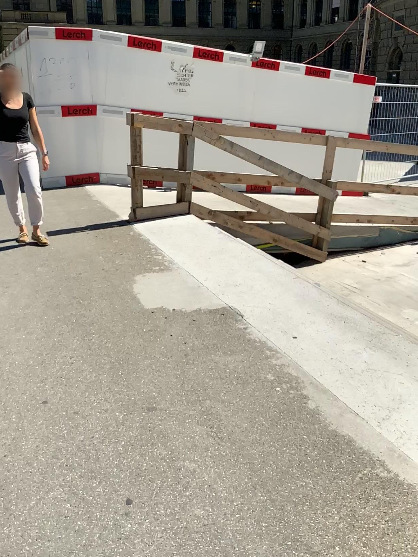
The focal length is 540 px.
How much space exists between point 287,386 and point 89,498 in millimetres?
1054

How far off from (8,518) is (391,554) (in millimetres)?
1230

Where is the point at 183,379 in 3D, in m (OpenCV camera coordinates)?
(-0.12, 0.49, 2.64)

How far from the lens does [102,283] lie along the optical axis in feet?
12.8

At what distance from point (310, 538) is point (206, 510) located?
347 mm

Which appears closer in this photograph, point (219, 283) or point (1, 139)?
point (219, 283)

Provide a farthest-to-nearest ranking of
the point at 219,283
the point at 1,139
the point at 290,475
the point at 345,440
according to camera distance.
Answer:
the point at 1,139 → the point at 219,283 → the point at 345,440 → the point at 290,475

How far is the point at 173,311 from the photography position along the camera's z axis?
11.2ft

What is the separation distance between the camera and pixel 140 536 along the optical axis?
1739 millimetres

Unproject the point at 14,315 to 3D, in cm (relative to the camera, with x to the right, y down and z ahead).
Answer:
(-122, 24, 336)

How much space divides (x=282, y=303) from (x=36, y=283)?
1.78 m

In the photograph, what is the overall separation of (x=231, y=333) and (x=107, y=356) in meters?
0.71

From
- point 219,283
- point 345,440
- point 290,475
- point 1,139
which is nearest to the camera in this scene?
point 290,475

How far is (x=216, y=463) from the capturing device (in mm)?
2060

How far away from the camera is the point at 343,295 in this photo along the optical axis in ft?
11.7

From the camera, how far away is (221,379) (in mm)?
2631

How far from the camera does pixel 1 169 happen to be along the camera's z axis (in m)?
4.76

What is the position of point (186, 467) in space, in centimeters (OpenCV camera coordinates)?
(-9, 71, 204)

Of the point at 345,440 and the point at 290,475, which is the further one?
the point at 345,440

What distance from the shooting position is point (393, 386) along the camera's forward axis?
2.54 meters

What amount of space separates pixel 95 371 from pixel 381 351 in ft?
4.85

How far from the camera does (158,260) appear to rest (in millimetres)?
4326
